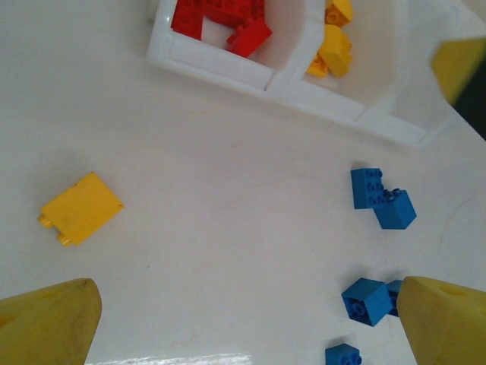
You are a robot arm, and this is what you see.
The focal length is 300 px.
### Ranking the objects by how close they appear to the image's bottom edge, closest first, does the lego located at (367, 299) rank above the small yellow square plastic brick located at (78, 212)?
yes

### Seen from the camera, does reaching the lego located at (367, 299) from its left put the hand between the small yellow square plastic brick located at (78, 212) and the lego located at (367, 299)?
yes

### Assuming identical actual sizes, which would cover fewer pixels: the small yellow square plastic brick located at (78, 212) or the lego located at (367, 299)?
the lego

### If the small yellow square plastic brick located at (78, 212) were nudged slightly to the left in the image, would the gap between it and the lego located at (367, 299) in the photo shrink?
no

